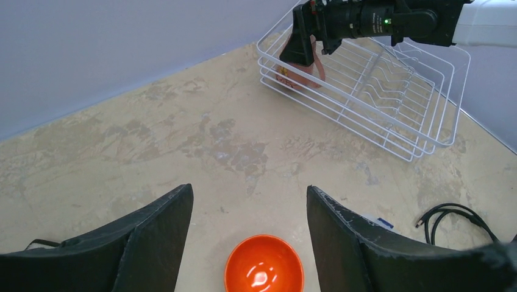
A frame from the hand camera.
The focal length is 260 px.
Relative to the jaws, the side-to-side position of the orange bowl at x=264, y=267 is 1.2 cm to the right.
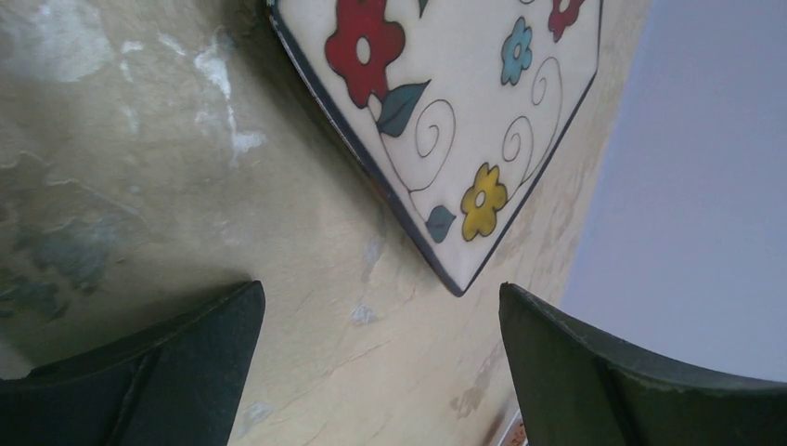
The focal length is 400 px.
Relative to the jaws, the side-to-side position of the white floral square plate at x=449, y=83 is 3.1 cm to the right.
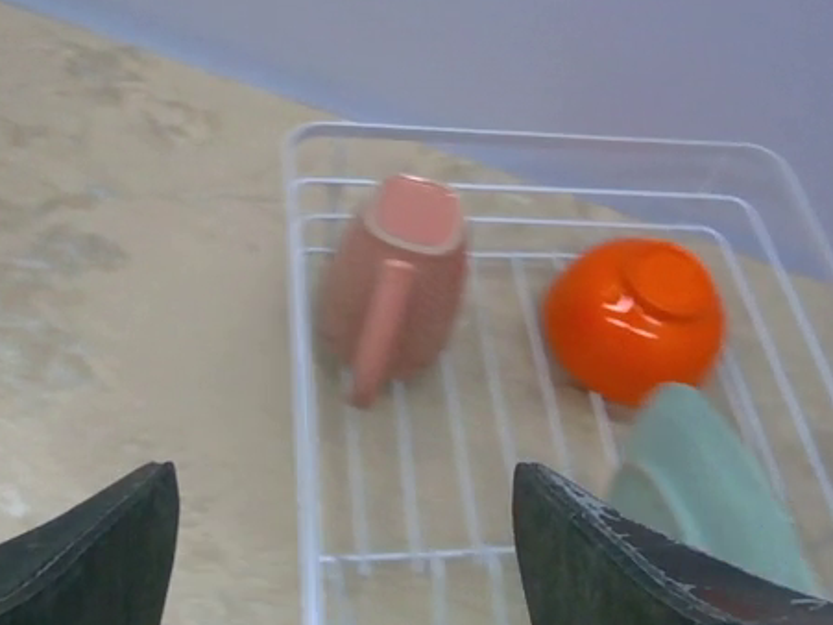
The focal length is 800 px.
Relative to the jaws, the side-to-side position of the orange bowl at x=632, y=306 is 16.2 cm to the right.
